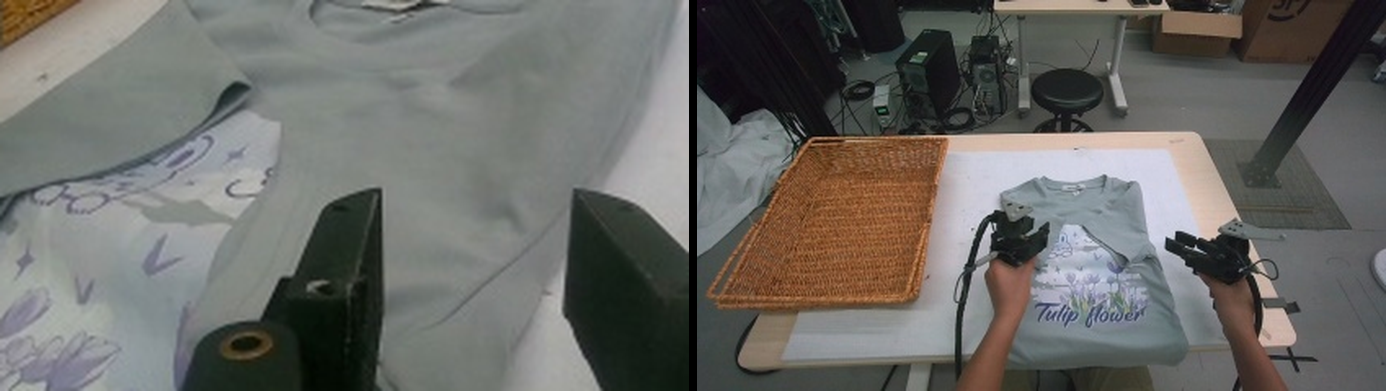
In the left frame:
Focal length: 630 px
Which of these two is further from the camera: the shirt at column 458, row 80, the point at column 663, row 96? It would be the shirt at column 458, row 80.
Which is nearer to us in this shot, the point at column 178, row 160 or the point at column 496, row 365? The point at column 496, row 365 is nearer the lens.
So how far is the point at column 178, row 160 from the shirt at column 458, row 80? About 13.4 centimeters apart.
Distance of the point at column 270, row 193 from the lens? It's roughly 25.1 centimeters from the lens.
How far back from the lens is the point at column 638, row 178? Depth: 19.9 centimeters.
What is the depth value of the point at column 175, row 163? Estimated at 30.0 centimeters.
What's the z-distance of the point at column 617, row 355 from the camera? It's roughly 7.8 centimeters from the lens.
